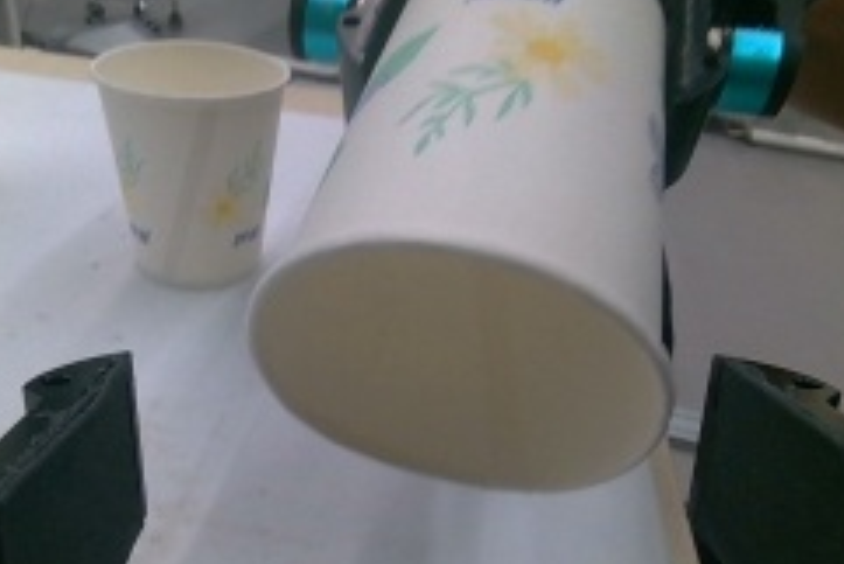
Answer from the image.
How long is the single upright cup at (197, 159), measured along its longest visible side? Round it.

10cm.

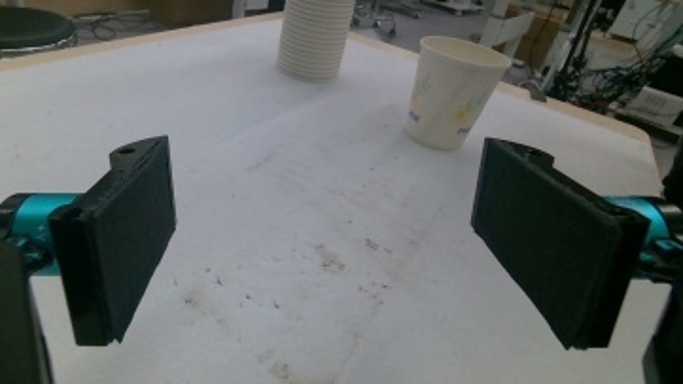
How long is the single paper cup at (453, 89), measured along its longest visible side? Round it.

10cm.

